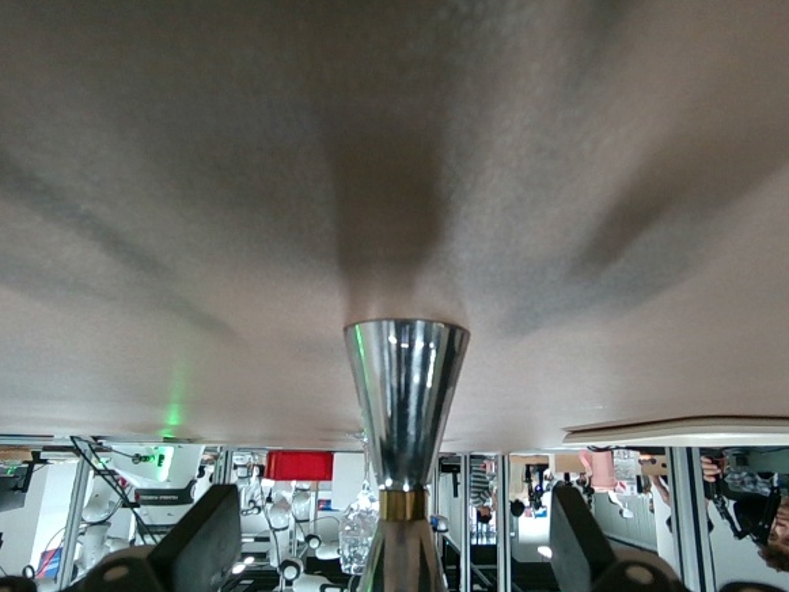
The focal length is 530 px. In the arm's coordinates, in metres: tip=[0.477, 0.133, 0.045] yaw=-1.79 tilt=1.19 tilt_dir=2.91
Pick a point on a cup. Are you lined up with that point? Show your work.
Cup: pixel (405, 380)
Going straight down, the gripper lands at: (397, 343)
Gap right in the image: about 0.004 m
Gap up in the image: about 0.021 m, after correcting for the viewing angle (in raw pixels, the point is below the landing spot)
Image right, in the arm's axes = (cos(yaw), sin(yaw)) = (cos(-1.79), sin(-1.79)) = (-0.217, -0.976)
Image up, in the arm's axes = (-sin(yaw), cos(yaw)) = (0.976, -0.217)
Move = gap right * image right + gap up * image up = 0.004 * (-0.217, -0.976) + 0.021 * (0.976, -0.217) = (0.020, -0.008) m
New position = tip + move = (0.477, 0.133) + (0.020, -0.008) = (0.497, 0.125) m
Distance to move = sqrt(0.020^2 + (-0.008)^2) = 0.022 m
Lined up (within 0.02 m)? 0.022 >= 0.02, so no
